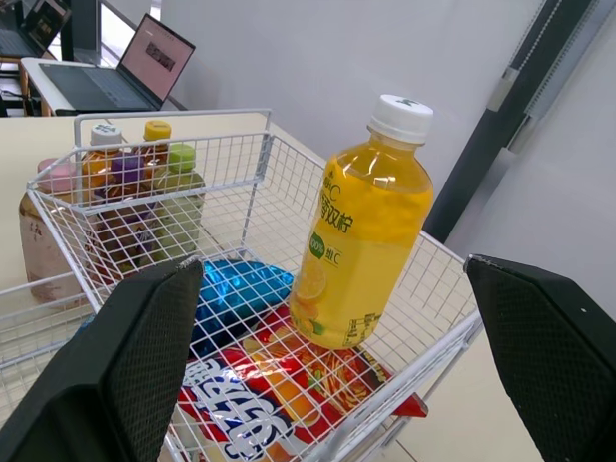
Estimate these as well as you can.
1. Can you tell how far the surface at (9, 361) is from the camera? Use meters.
0.337 m.
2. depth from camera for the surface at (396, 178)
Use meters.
0.215 m.
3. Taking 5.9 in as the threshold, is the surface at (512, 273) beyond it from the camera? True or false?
False.
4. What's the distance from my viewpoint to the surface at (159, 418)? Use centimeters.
7.1 cm.
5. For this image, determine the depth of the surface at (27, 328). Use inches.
14.5 in.
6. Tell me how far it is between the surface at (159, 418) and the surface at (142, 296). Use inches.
0.9 in.
